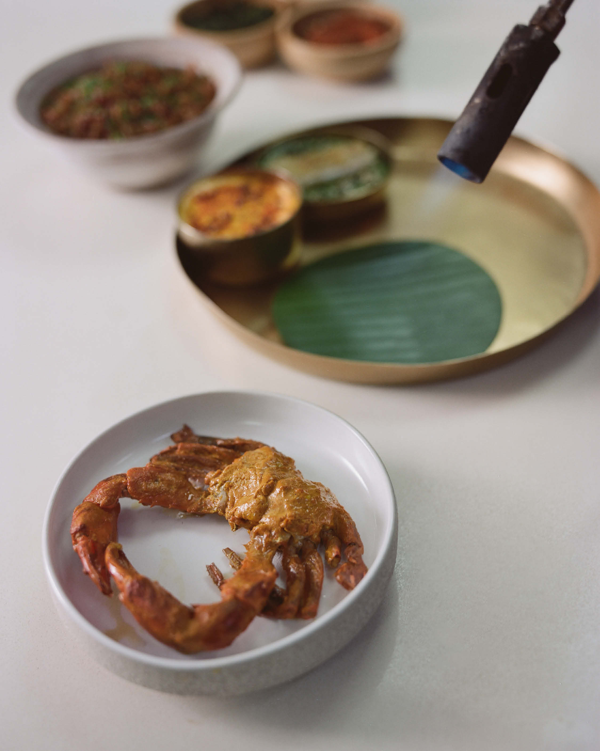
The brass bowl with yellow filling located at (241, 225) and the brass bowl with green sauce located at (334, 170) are 100mm apart.
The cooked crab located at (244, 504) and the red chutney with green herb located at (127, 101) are 386mm apart.
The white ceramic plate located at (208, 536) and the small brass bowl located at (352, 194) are 307mm apart.
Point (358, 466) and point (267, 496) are 61mm apart.
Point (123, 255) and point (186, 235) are 72mm apart.
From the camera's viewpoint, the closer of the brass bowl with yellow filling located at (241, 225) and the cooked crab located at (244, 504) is the cooked crab.
